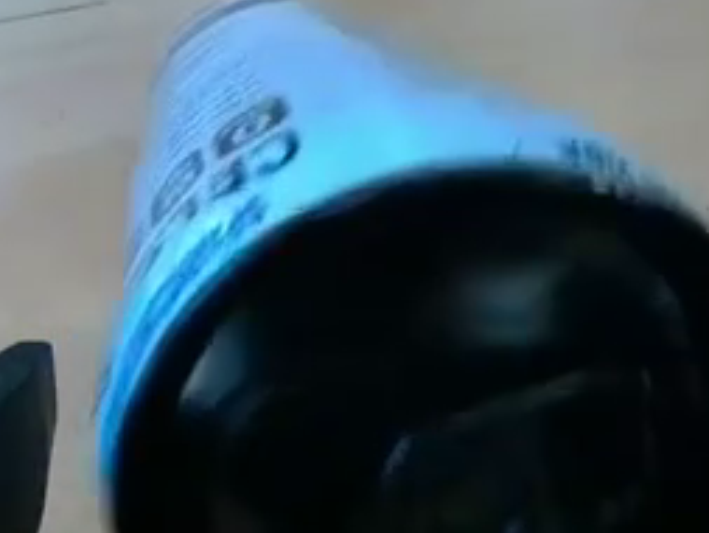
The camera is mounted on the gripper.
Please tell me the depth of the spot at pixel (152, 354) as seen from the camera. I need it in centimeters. 6.4 centimeters
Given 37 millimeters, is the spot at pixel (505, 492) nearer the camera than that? No
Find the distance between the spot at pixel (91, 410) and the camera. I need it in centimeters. 23.2 centimeters
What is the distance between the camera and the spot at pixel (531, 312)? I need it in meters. 0.068 meters
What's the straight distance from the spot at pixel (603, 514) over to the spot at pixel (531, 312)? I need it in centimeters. 1.8 centimeters
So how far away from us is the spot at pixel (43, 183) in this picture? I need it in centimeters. 20.9 centimeters
